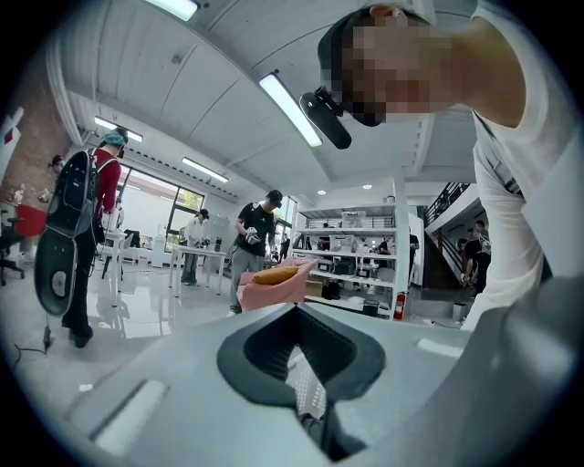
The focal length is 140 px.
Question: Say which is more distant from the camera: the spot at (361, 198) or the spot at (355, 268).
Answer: the spot at (361, 198)

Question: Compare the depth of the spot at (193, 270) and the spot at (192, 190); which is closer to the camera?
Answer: the spot at (193, 270)

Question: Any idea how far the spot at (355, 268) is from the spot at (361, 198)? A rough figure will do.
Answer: about 5.5 m

